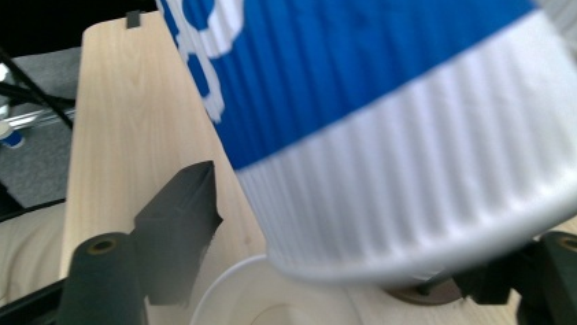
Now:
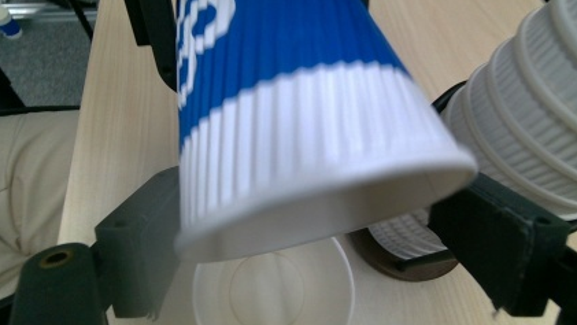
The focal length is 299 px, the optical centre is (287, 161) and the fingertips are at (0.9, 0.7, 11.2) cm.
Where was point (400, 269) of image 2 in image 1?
[424, 293]
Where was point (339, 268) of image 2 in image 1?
[351, 315]
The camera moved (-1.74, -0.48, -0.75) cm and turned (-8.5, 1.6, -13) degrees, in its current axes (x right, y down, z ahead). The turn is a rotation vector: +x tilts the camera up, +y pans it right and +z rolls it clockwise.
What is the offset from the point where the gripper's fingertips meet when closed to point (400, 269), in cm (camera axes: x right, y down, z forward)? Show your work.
Same point in image 1: (424, 293)
Lens distortion: small
With the camera's turn undone = (424, 293) rotated by (8.5, -1.6, 13) degrees = (381, 266)
Disparity in x = 381 - 400 = -19 px
Pixels from centre = 381 - 287 = 94 px
Depth = (focal length * move right - pixels from centre * move ahead) / disparity = (299 * (-1.74) - 94 * (-0.75)) / (-19) = (-520.26 - (-70.5)) / (-19) = -449.76 / (-19) = 23.7 cm
Right of the camera = (x - centre x) * depth / focal length = (400 - 287) * 23.7 / 299 = 9.0 cm
Down from the camera = (y - centre y) * depth / focal length = (269 - 161) * 23.7 / 299 = 8.6 cm
Offset = (right, down, depth) - fingertips = (9.0, 8.6, 23.7) - (0.9, 0.7, 11.2) = (8.1, 7.9, 12.5) cm
Between the fingers? no
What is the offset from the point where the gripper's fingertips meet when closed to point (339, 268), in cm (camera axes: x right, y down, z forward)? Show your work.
Same point in image 1: (351, 315)
Lens distortion: small
With the camera's turn undone = (351, 315) rotated by (8.5, -1.6, 13) degrees = (310, 271)
Disparity in x = 310 - 339 = -29 px
Pixels from centre = 310 - 287 = 23 px
Depth = (focal length * move right - pixels from centre * move ahead) / disparity = (299 * (-1.74) - 23 * (-0.75)) / (-29) = (-520.26 - (-17.25)) / (-29) = -503.01 / (-29) = 17.3 cm
Right of the camera = (x - centre x) * depth / focal length = (339 - 287) * 17.3 / 299 = 3.0 cm
Down from the camera = (y - centre y) * depth / focal length = (268 - 161) * 17.3 / 299 = 6.2 cm
Offset = (right, down, depth) - fingertips = (3.0, 6.2, 17.3) - (0.9, 0.7, 11.2) = (2.1, 5.5, 6.1) cm
Between the fingers? no
